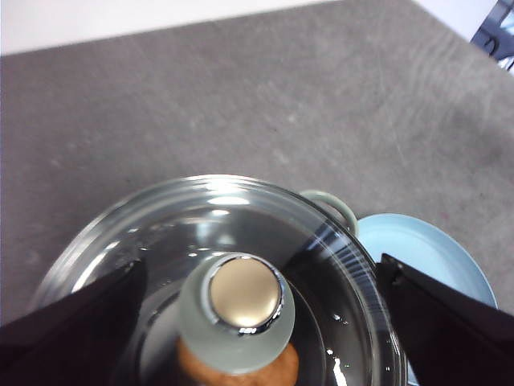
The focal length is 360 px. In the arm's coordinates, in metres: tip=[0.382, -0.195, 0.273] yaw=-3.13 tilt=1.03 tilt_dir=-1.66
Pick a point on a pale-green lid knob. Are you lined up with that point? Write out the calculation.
Pale-green lid knob: at (237, 310)
Spot straight below the gripper: (239, 331)
Gap right in the picture ≈ -0.003 m
Gap up in the picture ≈ 0.011 m
Picture right, in the arm's axes = (cos(yaw), sin(yaw)) = (cos(-3.13), sin(-3.13)) = (-1.000, -0.012)
Picture up, in the arm's axes = (-sin(yaw), cos(yaw)) = (0.012, -1.000)
Move = gap right × picture right + gap up × picture up = -0.003 × (-1.000, -0.012) + 0.011 × (0.012, -1.000) = (0.003, -0.011) m
New position = tip + move = (0.382, -0.195) + (0.003, -0.011) = (0.385, -0.206) m
Distance to move = √(0.003² + (-0.011)²) = 0.011 m
Lined up (within 0.02 m)? 0.011 < 0.02, so yes
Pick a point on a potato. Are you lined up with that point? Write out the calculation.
Potato: at (276, 371)
Spot straight below the gripper: (239, 331)
Gap right in the picture ≈ 0.036 m
Gap up in the picture ≈ 0.002 m
Picture right, in the arm's axes = (cos(yaw), sin(yaw)) = (cos(-3.13), sin(-3.13)) = (-1.000, -0.012)
Picture up, in the arm's axes = (-sin(yaw), cos(yaw)) = (0.012, -1.000)
Move = gap right × picture right + gap up × picture up = 0.036 × (-1.000, -0.012) + 0.002 × (0.012, -1.000) = (-0.036, -0.002) m
New position = tip + move = (0.382, -0.195) + (-0.036, -0.002) = (0.346, -0.197) m
Distance to move = √((-0.036)² + (-0.002)²) = 0.036 m
Lined up (within 0.02 m)? 0.036 ≥ 0.02, so no
